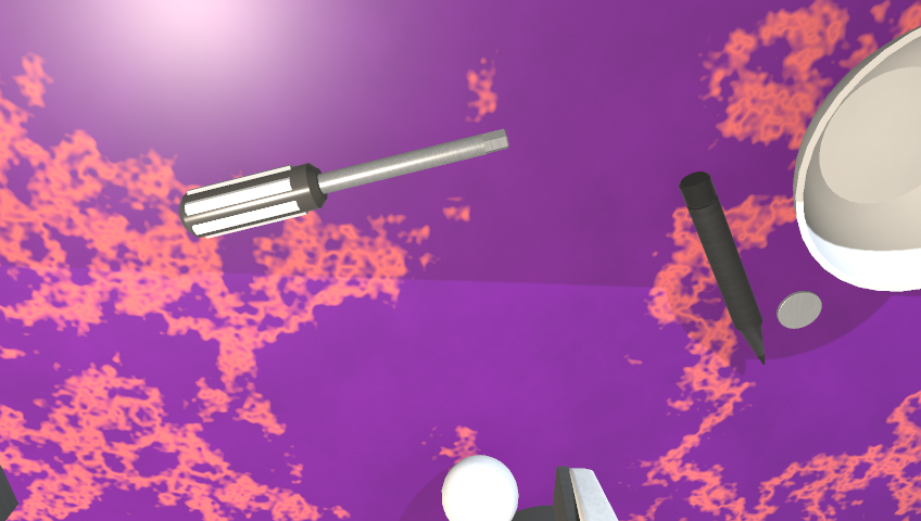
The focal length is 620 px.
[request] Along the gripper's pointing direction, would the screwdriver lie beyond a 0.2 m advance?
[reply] no
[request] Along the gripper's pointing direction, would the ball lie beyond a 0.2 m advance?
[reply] no
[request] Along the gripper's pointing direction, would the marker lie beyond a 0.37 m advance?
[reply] no
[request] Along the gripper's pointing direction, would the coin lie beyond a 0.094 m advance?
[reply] yes
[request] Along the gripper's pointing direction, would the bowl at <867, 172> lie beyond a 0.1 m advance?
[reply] yes
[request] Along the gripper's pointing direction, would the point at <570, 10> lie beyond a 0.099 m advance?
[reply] yes
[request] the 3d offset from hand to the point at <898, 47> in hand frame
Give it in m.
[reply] right: 0.191 m, then up: 0.056 m, then forward: 0.148 m
